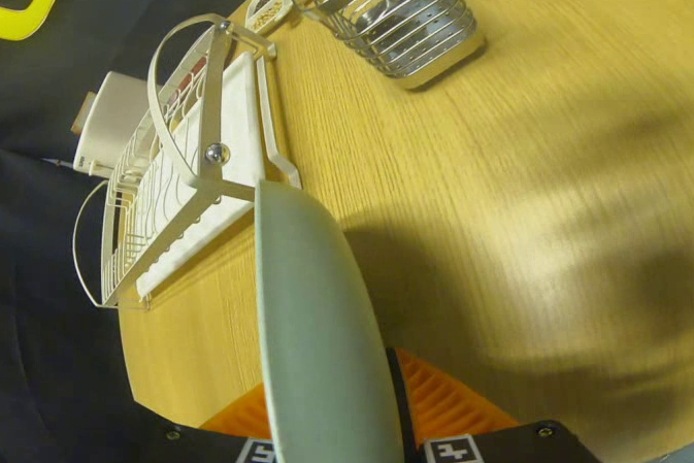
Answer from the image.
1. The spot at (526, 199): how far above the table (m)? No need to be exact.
Approx. 0.00 m
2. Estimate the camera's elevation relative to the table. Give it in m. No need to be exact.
Approx. 0.15 m
